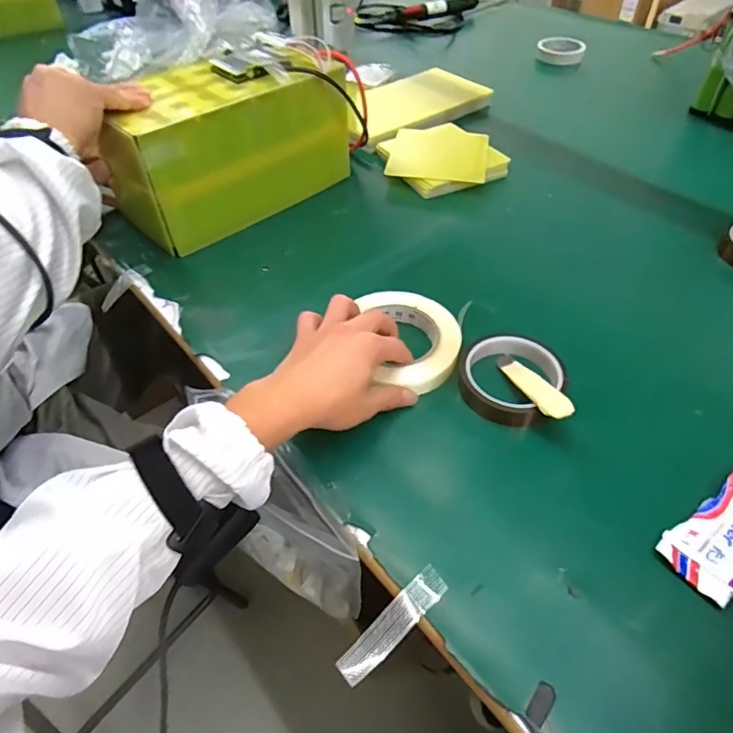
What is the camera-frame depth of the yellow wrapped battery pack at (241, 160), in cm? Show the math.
Opposite edges: (101, 155), (349, 155)
Physical span across the view ≈ 32.0 cm
Span in pixels = 349 - 101 = 248 px
Focal length ≈ 500 px
Depth = focal length * physical span / span in pixels = 500 * 32.0 / 248 = 64.5 cm
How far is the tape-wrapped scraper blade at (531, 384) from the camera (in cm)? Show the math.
Opposite edges: (499, 358), (569, 417)
Physical span across the view ≈ 8.1 cm
Span in pixels = sqrt((569 - 499)^2 + (417 - 358)^2) = 92 px
Depth = focal length * physical span / span in pixels = 500 * 8.1 / 92 = 44.0 cm
